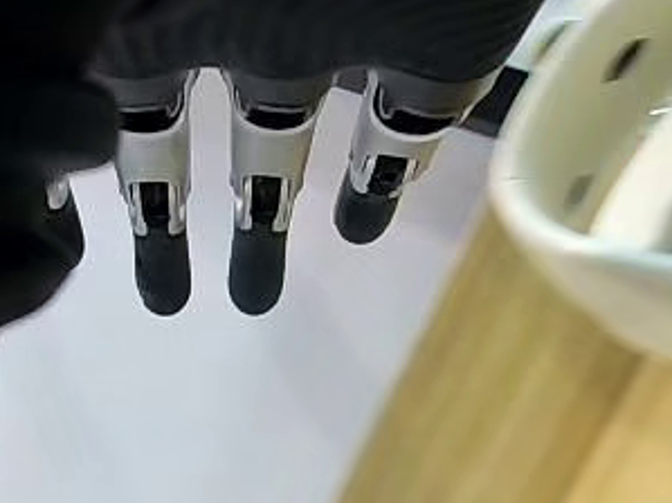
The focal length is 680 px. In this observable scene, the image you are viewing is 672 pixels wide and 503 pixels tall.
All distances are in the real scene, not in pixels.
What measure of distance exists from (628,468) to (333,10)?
13.0cm

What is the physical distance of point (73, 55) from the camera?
0.164 ft

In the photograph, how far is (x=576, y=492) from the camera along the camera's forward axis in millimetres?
187

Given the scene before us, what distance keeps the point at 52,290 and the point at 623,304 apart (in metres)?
0.127

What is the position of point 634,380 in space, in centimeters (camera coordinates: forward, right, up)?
(18.4, 7.4, -3.4)

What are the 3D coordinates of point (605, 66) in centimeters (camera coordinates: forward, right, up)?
(17.0, 5.9, 4.1)

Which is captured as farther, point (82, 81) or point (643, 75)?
point (643, 75)

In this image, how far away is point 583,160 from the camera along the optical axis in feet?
0.586

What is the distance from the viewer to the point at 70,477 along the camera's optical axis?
0.340 m

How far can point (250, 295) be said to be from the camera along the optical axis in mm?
149

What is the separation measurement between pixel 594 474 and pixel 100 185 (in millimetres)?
274

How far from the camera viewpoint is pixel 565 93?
0.554 ft

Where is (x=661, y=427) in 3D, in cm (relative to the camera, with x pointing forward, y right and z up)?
(15.7, 6.9, -3.9)

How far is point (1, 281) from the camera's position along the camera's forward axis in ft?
0.164

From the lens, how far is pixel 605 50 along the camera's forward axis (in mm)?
168

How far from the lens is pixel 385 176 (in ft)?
0.424

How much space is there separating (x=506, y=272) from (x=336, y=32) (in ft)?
0.667

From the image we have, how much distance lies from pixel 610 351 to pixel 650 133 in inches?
2.49
